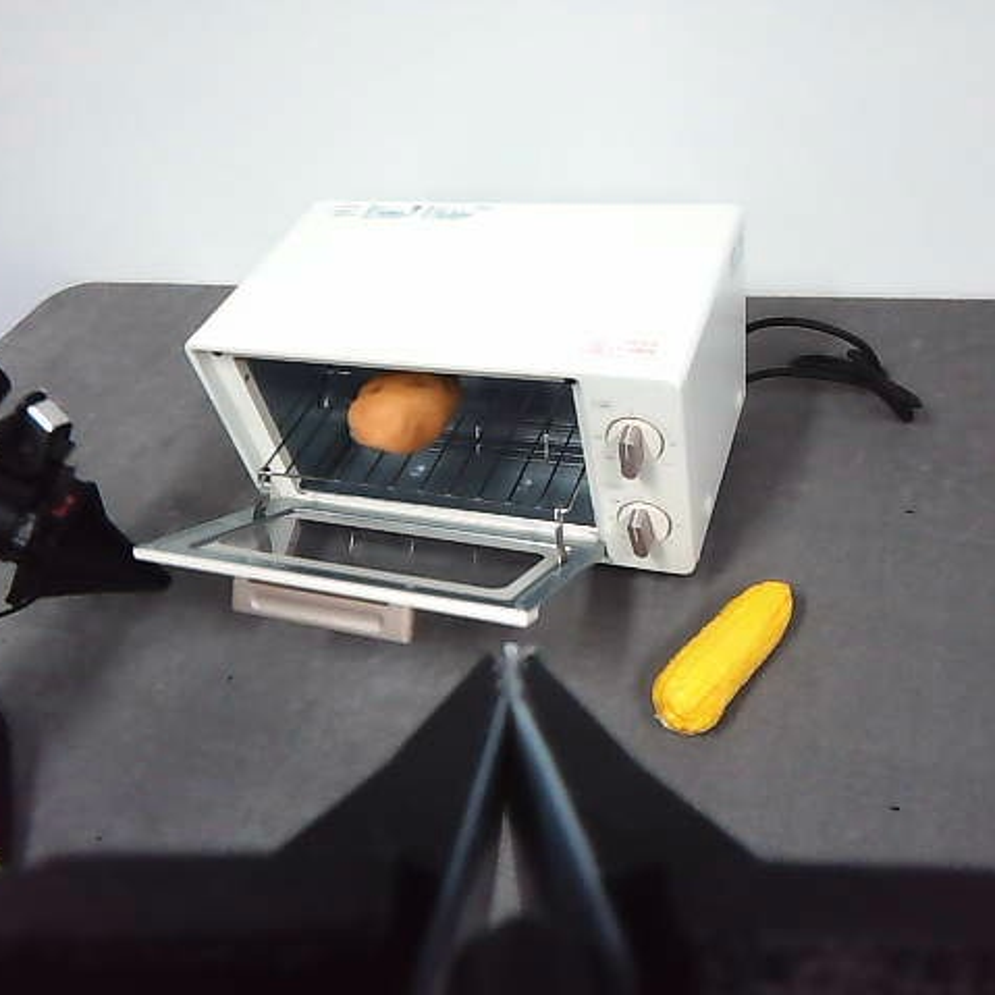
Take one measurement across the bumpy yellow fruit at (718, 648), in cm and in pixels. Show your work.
Physical size ≈ 4.1 cm
Edge pixels: (698, 633), (751, 673)
Size in the image = √((751 − 698)² + (673 − 633)²) = 66 px
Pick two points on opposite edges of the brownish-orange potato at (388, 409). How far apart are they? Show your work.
Physical size ≈ 7.1 cm
Edge pixels: (351, 404), (452, 419)
Size in the image = √((452 − 351)² + (419 − 404)²) = 102 px
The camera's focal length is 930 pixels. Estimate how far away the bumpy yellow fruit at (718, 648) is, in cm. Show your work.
Depth = focal length × physical size ÷ size in the image = 930 × 4.1 ÷ 66 = 57.8 cm
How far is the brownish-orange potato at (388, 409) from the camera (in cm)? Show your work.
Depth = focal length × physical size ÷ size in the image = 930 × 7.1 ÷ 102 = 64.7 cm
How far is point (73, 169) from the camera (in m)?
1.07
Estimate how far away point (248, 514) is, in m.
0.80
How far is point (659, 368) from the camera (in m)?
0.55
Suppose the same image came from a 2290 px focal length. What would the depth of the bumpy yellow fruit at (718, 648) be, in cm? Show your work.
Depth = focal length × physical size ÷ size in the image = 2290 × 4.1 ÷ 66 = 142.3 cm
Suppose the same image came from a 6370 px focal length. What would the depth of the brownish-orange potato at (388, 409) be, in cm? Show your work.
Depth = focal length × physical size ÷ size in the image = 6370 × 7.1 ÷ 102 = 443.4 cm
